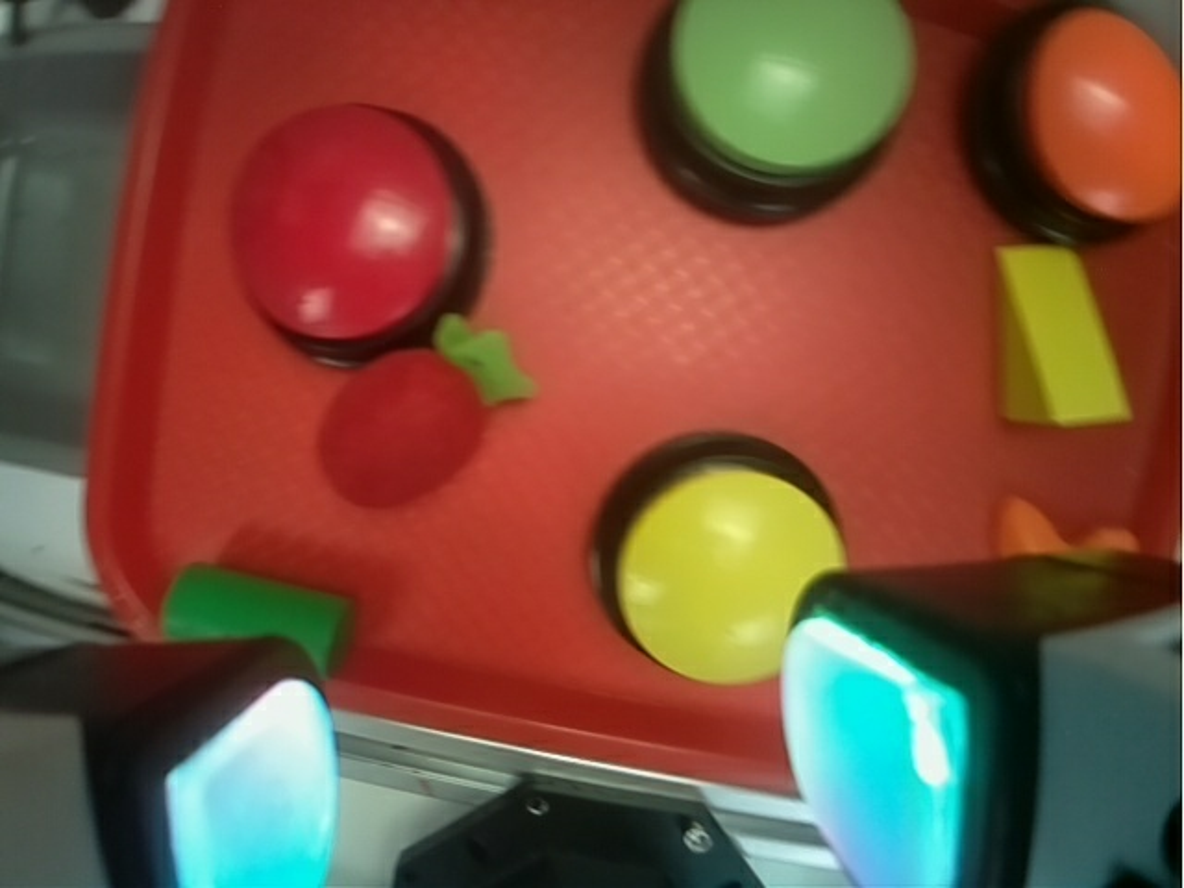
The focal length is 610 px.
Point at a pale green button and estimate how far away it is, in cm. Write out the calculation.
Pixel: (787, 84)
Edges: (674, 86), (911, 86)
Span in pixels = 911 - 674 = 237 px
Physical span ≈ 6.9 cm
Depth = focal length × physical span / span in pixels = 610 × 6.9 / 237 = 17.8 cm
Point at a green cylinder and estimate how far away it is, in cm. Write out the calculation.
Pixel: (211, 602)
Edges: (167, 597), (348, 638)
Span in pixels = √((348 - 167)² + (638 - 597)²) = 186 px
Physical span ≈ 6.1 cm
Depth = focal length × physical span / span in pixels = 610 × 6.1 / 186 = 20.0 cm
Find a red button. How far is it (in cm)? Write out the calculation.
Pixel: (343, 198)
Edges: (345, 106), (345, 339)
Span in pixels = 339 - 106 = 233 px
Physical span ≈ 7.0 cm
Depth = focal length × physical span / span in pixels = 610 × 7.0 / 233 = 18.3 cm
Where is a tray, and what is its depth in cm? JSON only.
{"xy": [833, 333], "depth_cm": 20.7}
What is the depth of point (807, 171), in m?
0.175
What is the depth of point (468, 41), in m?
0.200
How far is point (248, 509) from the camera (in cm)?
22.0
